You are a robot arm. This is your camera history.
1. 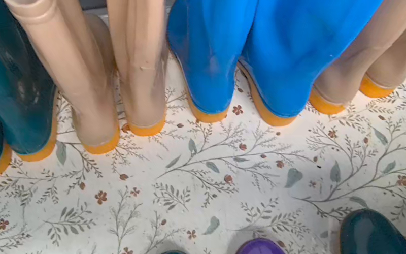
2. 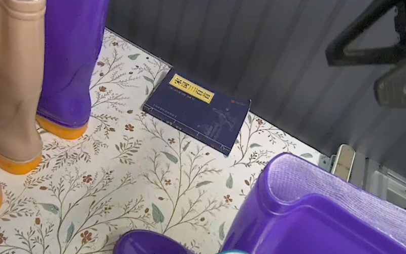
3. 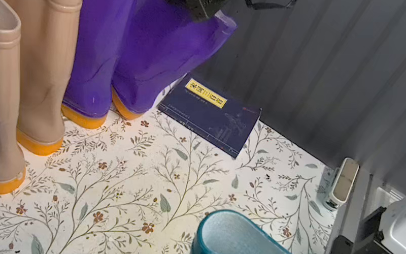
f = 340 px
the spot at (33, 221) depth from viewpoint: 17.8in
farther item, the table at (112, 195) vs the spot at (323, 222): the spot at (323, 222)
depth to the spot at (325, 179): 28.1in
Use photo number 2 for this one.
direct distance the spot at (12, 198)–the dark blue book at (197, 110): 14.0in
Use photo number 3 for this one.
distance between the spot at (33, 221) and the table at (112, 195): 4.6in
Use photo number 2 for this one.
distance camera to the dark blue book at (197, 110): 26.5in
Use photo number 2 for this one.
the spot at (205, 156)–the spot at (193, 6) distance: 12.5in
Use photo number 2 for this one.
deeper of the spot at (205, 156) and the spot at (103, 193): the spot at (205, 156)
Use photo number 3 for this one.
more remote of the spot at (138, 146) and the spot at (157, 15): the spot at (138, 146)
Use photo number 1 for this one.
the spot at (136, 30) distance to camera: 12.8in
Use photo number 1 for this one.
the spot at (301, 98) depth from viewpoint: 18.5in
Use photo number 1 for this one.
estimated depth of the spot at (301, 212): 17.9in
